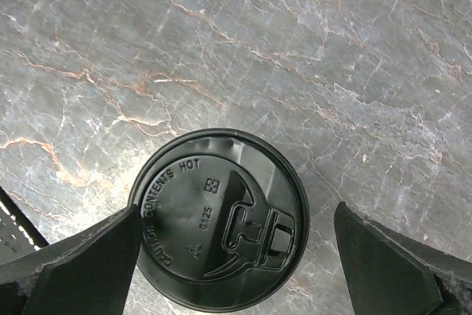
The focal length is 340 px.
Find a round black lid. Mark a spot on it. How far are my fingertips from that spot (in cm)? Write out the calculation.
Where the fingertips would meet: pixel (237, 213), depth ≈ 15.0 cm
Round black lid: pixel (218, 193), depth ≈ 15.9 cm
Forward = object depth − fingertip depth = 15.9 − 15.0 = 0.9 cm
Right of the fingertips ≈ -0.9 cm
Down from the fingertips ≈ -0.8 cm
Straight-line distance = √(forward² + right² + down²) = √(0.9² + (-0.9)² + (-0.8)²) = 1.5 cm
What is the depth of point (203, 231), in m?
0.158
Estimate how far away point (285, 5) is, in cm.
26.5
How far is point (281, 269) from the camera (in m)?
0.156
